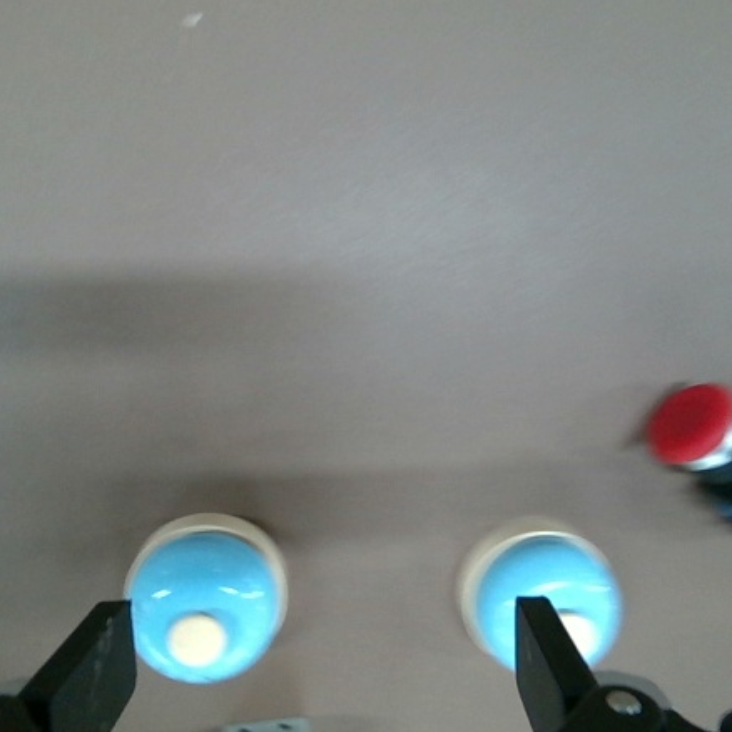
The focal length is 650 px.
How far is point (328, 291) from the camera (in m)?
0.256
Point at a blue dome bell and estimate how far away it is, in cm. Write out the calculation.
Position in the image: (208, 600)
Edges: (191, 514), (225, 680)
Size in pixels = √((225 − 191)² + (680 − 514)²) = 169 px
Real size ≈ 6.4 cm
Distance from the camera = focal length × real size / size in pixels = 650 × 6.4 / 169 = 24.6 cm
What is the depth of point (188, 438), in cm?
26.0
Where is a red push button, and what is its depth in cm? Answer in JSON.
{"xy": [697, 425], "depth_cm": 25.3}
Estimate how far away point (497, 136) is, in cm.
25.2
